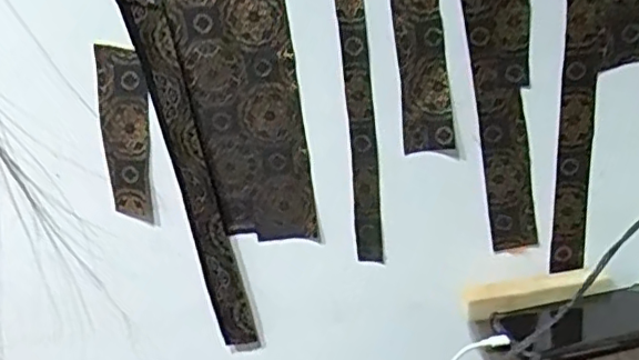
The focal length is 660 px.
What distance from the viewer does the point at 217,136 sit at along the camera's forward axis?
2.126ft

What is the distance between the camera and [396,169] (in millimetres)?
658

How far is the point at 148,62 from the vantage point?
632 mm

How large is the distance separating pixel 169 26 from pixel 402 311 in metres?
0.361

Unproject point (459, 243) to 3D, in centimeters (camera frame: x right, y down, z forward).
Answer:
(14.2, 6.4, 66.6)

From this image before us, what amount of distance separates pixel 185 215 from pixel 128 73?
0.150 meters

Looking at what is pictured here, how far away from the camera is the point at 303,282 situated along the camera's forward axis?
69.0 centimetres

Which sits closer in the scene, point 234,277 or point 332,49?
point 332,49

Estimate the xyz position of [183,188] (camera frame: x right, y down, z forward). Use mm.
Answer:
(-137, 8, 667)

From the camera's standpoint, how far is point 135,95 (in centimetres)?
64.1

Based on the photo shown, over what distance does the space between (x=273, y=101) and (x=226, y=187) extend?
0.330ft

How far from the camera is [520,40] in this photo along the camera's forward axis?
0.608 meters

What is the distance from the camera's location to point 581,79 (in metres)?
0.597

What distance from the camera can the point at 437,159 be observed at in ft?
2.135

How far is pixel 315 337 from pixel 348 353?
3.8 cm

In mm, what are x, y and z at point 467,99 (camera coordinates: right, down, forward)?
(141, -77, 631)

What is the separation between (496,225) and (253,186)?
24.9 cm

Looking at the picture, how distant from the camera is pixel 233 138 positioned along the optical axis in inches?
25.52

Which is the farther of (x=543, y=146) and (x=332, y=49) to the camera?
(x=543, y=146)

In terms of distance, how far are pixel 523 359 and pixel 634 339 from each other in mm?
106
